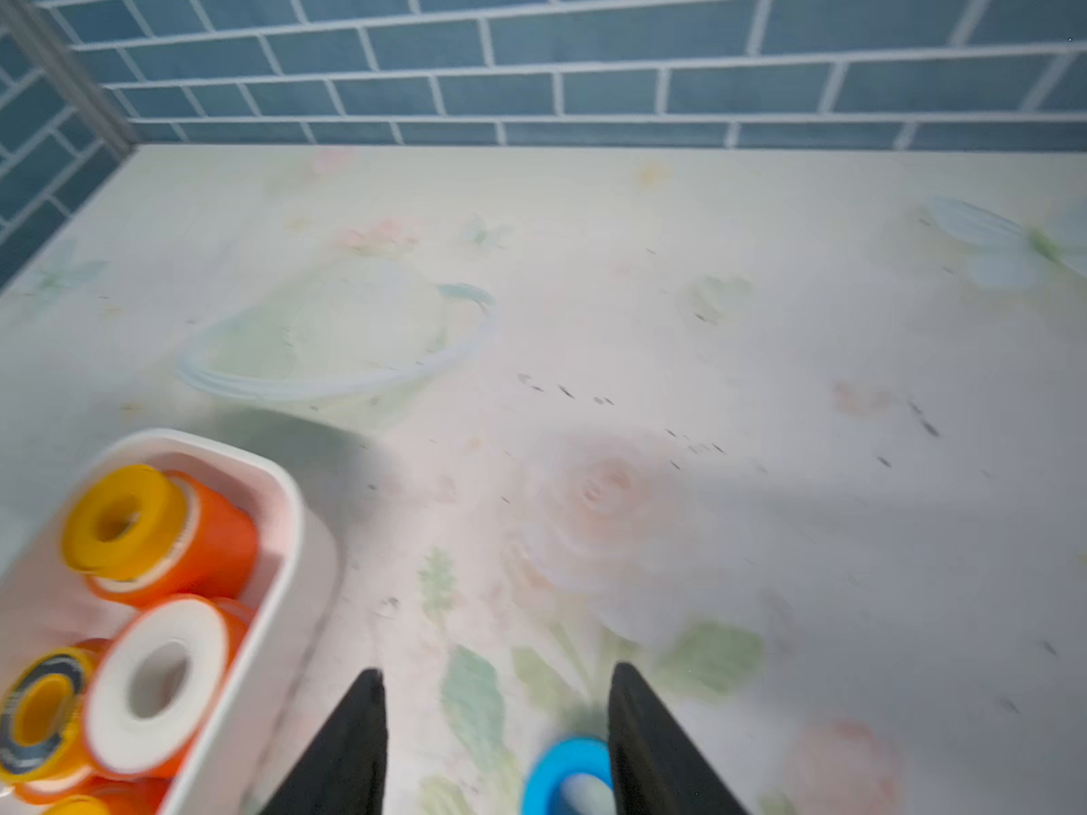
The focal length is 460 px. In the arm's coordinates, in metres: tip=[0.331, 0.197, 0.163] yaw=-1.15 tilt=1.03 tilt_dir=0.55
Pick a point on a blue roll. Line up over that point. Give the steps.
Blue roll: pixel (564, 769)
Where the gripper would land: (553, 711)
Offset right in the picture ≈ 0.005 m
Offset up in the picture ≈ -0.021 m
Picture right, in the arm's axes = (cos(yaw), sin(yaw)) = (cos(-1.15), sin(-1.15)) = (0.408, -0.913)
Picture up, in the arm's axes = (-sin(yaw), cos(yaw)) = (0.913, 0.408)
Move = offset right · picture right + offset up · picture up = 0.005 · (0.408, -0.913) + (-0.021) · (0.913, 0.408) = (-0.017, -0.013) m
New position = tip + move = (0.331, 0.197) + (-0.017, -0.013) = (0.314, 0.184) m
Length of the move = √((-0.017)² + (-0.013)²) = 0.021 m
Already lined up (within 0.02 m)? 0.021 ≥ 0.02, so no
